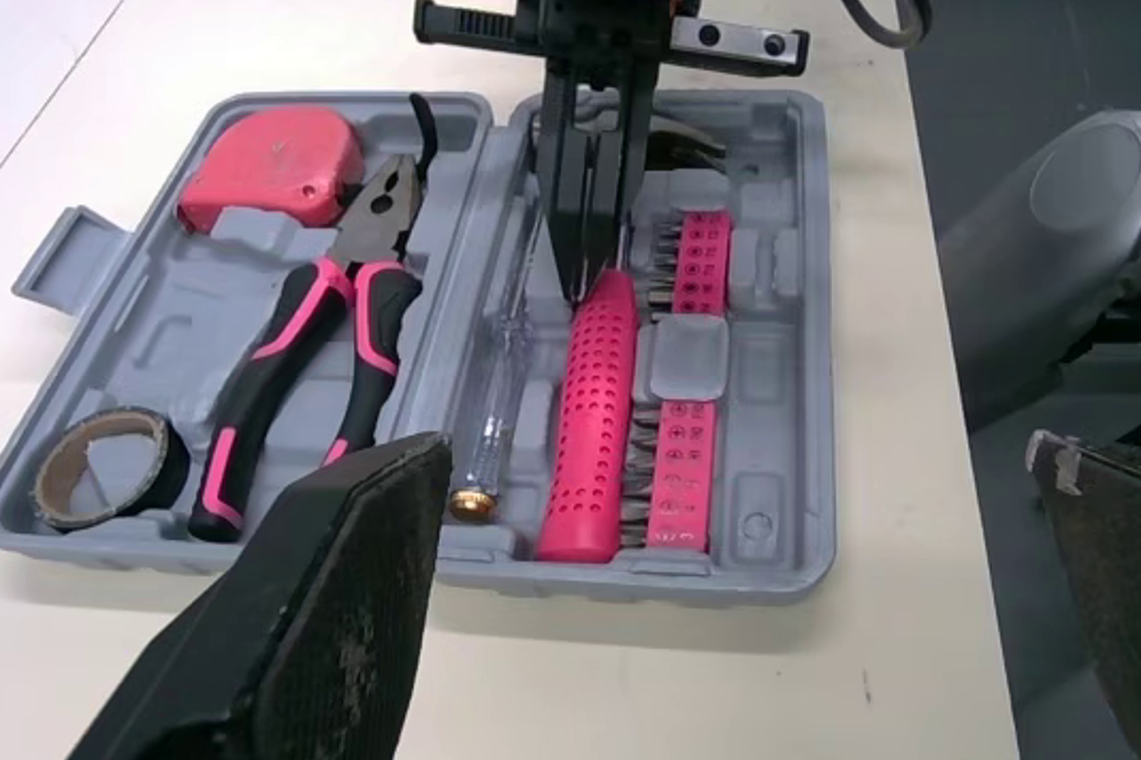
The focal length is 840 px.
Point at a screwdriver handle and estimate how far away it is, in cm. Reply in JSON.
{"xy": [316, 291], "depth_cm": 27.7}
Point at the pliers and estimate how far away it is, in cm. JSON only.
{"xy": [363, 274], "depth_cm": 28.0}
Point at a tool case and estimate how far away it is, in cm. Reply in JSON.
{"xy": [169, 302], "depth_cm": 29.0}
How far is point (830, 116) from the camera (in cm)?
34.0
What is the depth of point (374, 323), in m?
0.269
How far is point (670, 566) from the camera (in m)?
0.213
